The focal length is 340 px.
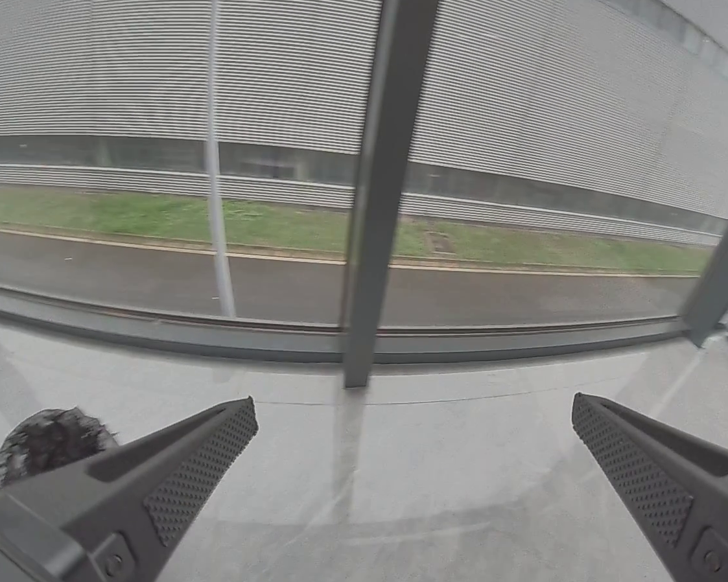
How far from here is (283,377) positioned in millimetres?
880

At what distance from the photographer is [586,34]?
47.5 centimetres

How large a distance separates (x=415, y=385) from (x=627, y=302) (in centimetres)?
86.0

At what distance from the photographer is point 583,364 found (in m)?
0.992

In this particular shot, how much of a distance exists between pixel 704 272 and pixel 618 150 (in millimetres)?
894

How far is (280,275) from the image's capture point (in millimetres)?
835

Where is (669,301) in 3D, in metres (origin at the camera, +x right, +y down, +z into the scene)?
(1.241, 0.092, 1.067)

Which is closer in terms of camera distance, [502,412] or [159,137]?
[159,137]

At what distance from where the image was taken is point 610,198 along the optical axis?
0.749 meters

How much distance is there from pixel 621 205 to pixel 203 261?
1.125 meters

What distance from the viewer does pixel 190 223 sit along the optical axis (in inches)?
28.63

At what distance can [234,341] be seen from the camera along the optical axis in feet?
2.918

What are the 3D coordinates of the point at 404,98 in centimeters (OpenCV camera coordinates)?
(5.6, -28.4, 44.9)

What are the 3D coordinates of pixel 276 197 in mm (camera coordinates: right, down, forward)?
(-191, -195, 702)

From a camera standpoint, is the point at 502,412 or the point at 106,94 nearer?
the point at 106,94

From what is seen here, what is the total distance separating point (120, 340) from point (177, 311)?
18.9 centimetres

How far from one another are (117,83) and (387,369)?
930 mm

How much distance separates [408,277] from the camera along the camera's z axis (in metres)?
0.878

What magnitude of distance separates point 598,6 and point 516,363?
974 millimetres

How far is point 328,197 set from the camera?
2.334ft

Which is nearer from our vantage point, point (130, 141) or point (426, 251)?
point (130, 141)
